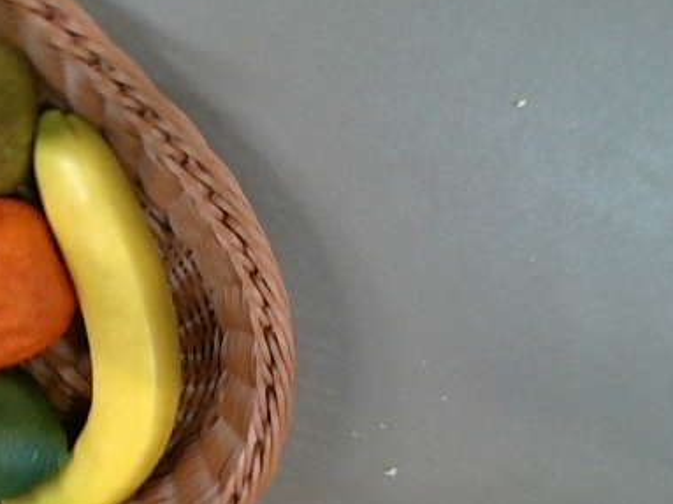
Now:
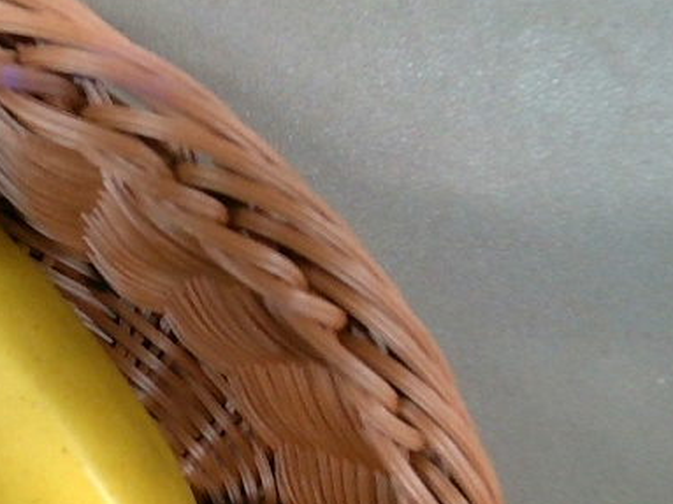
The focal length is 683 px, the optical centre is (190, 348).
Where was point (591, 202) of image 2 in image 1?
[410, 263]
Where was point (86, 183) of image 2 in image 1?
[177, 188]
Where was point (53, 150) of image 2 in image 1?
[169, 173]
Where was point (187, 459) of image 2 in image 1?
[181, 325]
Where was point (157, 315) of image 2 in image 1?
[189, 251]
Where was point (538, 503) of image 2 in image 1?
[348, 407]
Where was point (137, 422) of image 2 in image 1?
[165, 291]
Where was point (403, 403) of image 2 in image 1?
[266, 306]
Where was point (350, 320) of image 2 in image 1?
[255, 269]
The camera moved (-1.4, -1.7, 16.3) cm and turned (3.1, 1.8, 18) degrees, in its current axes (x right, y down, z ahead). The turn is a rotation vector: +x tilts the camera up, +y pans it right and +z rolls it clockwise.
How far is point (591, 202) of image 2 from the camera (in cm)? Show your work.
Same point in image 1: (410, 263)
Lens distortion: small
Corrected for the turn = (410, 263) rotated by (-3.1, -1.8, -18) degrees = (355, 241)
Shift in x = 355 − 591 = -236 px
Pixels from centre = 355 − 190 = 165 px
Depth = (focal length × move right − pixels from centre × move ahead) ÷ shift = (683 × (-1.4) − 165 × 16.3) ÷ (-236) = (-956.2 − 2689.5) ÷ (-236) = -3645.7 ÷ (-236) = 15.4 cm
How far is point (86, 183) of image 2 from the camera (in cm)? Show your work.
Same point in image 1: (177, 188)
Lens distortion: small
Corrected for the turn = (177, 188) rotated by (-3.1, -1.8, -18) degrees = (113, 241)
Shift in y = 241 − 183 = 58 px
Pixels from centre = 241 − 348 = -107 px
Depth = (focal length × move down − pixels from centre × move ahead) ÷ shift = (683 × (-1.7) − (-107) × 16.3) ÷ 58 = (-1161.1 − (-1744.1)) ÷ 58 = 583 ÷ 58 = 10.1 cm
